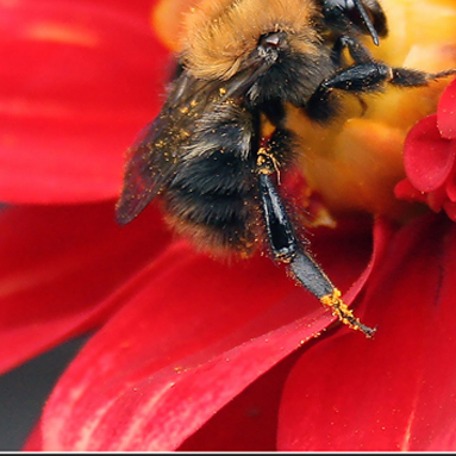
The camera depth at the spot at column 239, row 177 is 7cm.
The distance between the lens and the bumblebee is 7cm.
The picture puts the red petal at column 191, row 347 at a depth of 7cm.
The distance from the camera to the spot at column 405, row 258 is 7cm.
The camera depth at the spot at column 236, row 49 is 7cm.
The range from the camera to the spot at column 436, row 172 is 6cm.
